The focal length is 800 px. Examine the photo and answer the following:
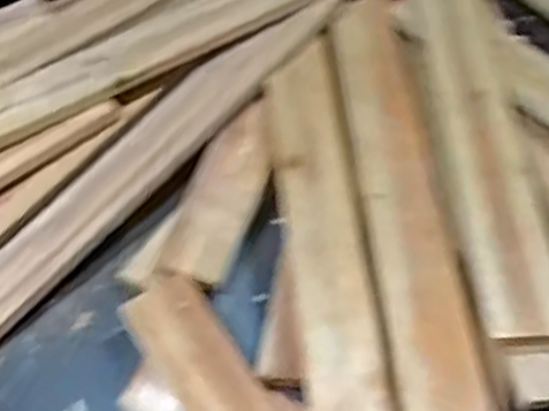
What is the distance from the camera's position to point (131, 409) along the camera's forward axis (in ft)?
1.988

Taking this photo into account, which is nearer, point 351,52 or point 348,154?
point 348,154

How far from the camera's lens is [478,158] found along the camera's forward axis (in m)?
0.703

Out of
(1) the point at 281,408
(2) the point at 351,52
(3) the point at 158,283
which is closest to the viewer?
(1) the point at 281,408

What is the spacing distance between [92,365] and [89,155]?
19.7 centimetres

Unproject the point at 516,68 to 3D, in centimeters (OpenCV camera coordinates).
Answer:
(24.2, -13.7, 81.0)

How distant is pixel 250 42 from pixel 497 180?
250mm

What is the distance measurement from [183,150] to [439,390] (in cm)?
28.4

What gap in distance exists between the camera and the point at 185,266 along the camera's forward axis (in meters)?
0.679

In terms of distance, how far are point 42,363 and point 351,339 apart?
0.259 metres

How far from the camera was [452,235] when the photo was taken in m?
0.663

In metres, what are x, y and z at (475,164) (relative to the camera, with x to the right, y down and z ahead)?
(0.174, -0.036, 0.697)

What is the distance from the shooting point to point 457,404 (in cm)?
56.5

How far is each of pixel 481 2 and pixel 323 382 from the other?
1.571ft

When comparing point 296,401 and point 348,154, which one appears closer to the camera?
point 296,401

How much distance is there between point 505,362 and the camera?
591 mm

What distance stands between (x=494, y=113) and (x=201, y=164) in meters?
0.278

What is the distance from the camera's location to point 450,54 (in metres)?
0.769

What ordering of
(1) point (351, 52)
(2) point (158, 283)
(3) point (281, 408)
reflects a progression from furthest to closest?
(1) point (351, 52), (2) point (158, 283), (3) point (281, 408)

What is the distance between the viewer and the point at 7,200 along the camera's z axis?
0.725 meters

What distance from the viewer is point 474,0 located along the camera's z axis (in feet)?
2.777

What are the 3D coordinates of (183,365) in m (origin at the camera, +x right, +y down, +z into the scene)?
(-0.070, 0.123, 0.608)
